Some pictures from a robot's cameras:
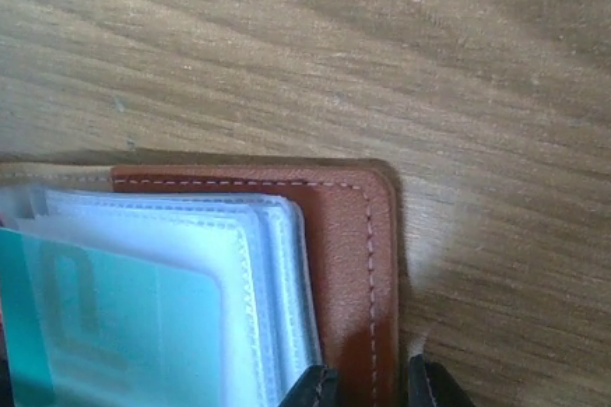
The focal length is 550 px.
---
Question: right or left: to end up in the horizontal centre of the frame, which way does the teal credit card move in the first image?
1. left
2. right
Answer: 2

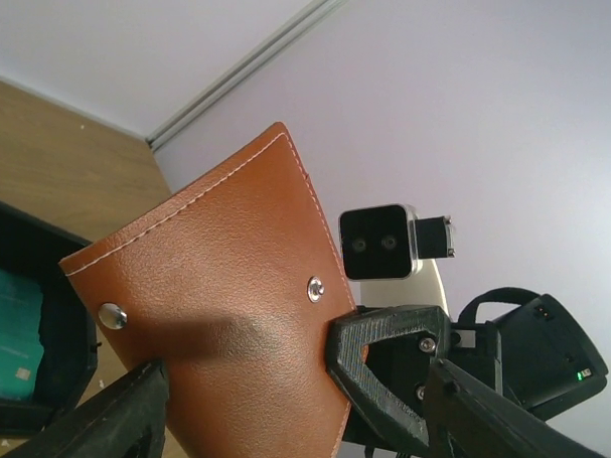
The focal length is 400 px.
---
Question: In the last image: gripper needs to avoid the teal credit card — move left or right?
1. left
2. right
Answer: 2

